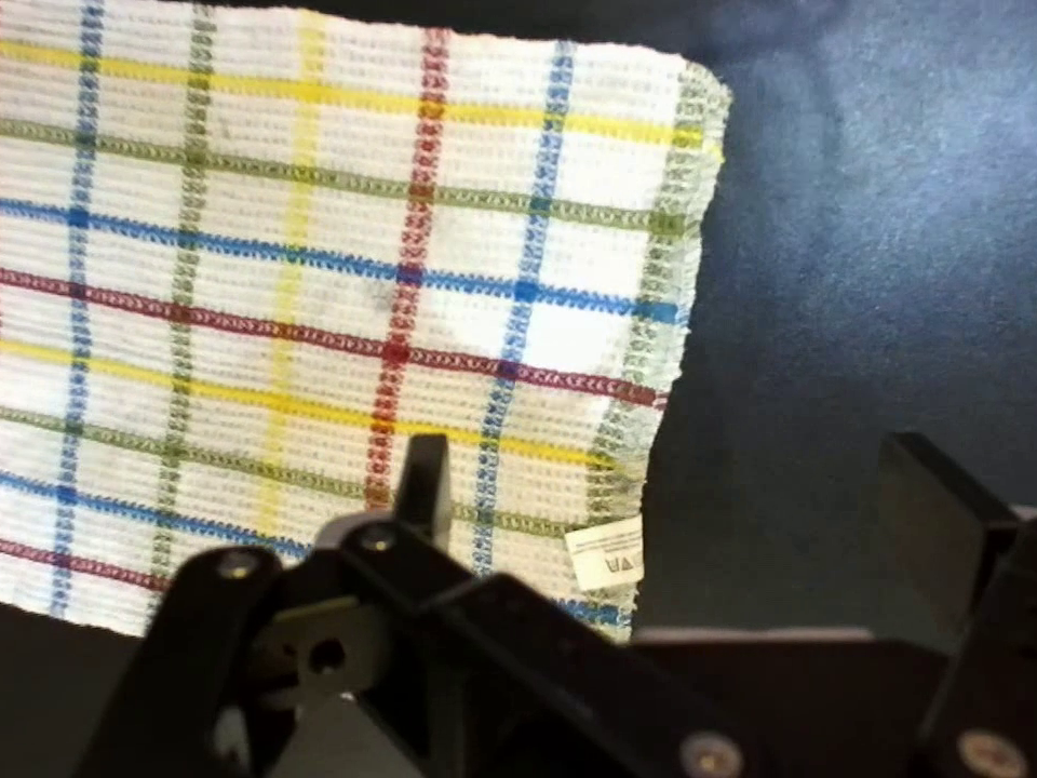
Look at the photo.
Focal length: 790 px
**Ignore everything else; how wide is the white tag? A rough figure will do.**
About 0.03 m.

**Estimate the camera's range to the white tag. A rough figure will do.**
About 0.29 m.

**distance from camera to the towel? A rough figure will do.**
About 0.30 m.

